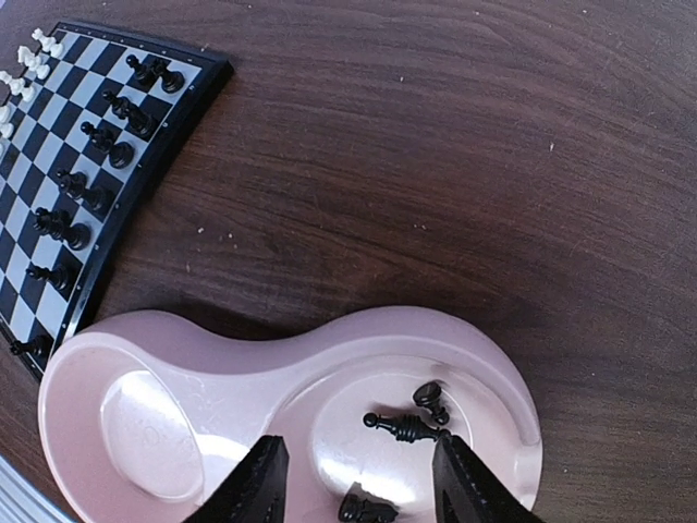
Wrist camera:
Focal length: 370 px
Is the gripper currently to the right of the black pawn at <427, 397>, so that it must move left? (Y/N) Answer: N
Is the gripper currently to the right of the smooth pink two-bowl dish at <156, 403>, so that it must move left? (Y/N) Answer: Y
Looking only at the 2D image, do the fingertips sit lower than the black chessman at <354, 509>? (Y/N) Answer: N
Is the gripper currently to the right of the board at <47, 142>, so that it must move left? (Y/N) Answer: Y
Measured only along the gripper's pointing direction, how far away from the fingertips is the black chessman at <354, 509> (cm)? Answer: 3.9
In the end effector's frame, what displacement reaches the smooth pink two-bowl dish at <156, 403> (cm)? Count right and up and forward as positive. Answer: [-12.4, -7.3, 7.9]
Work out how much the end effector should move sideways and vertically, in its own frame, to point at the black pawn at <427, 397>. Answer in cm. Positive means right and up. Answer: [3.5, -4.9]
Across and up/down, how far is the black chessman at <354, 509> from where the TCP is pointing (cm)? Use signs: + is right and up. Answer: [-0.2, -10.6]
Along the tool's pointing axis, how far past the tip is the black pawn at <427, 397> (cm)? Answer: 7.2
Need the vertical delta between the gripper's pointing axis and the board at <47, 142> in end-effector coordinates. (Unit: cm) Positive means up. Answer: 8.7
